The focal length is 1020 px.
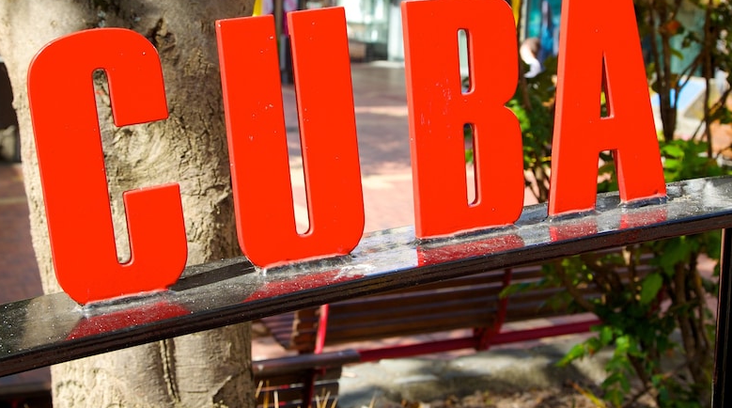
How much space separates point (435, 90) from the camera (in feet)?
7.44

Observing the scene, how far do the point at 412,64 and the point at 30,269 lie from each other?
6.72 meters

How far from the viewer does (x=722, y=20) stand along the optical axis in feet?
15.5

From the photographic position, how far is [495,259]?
2.14 metres

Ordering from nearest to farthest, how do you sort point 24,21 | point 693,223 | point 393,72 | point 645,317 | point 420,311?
1. point 693,223
2. point 24,21
3. point 645,317
4. point 420,311
5. point 393,72

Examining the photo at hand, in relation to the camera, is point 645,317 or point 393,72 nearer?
point 645,317

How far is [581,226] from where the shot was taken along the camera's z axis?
233cm

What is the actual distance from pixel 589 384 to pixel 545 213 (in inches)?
140

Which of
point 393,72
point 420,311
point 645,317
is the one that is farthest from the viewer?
point 393,72

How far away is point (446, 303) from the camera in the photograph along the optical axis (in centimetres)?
552

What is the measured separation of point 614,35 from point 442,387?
3353 millimetres

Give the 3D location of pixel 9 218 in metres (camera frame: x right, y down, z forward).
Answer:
(-3.47, 0.14, 9.94)

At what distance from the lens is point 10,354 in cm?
165

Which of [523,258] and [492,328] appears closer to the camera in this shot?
[523,258]

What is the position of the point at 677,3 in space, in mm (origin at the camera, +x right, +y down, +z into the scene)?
(1473, -950, 4819)

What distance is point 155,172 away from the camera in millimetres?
2912

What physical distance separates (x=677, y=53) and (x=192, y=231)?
2904 millimetres

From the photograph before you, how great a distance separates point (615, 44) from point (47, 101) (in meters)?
1.37

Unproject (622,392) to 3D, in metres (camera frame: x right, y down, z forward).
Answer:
(1.26, 0.93, 5.04)

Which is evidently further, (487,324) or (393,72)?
(393,72)

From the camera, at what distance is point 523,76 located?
14.6 feet

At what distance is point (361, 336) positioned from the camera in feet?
17.5

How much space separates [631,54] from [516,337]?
11.9ft
